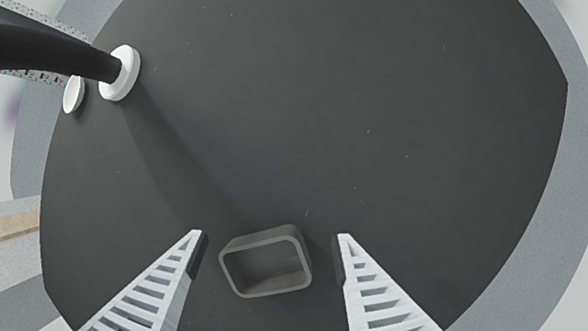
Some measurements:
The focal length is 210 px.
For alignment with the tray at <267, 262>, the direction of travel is left.
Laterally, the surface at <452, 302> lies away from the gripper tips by 0.265 m right.
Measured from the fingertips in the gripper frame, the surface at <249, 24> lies 0.043 m left, 0.128 m up and 0.212 m forward.
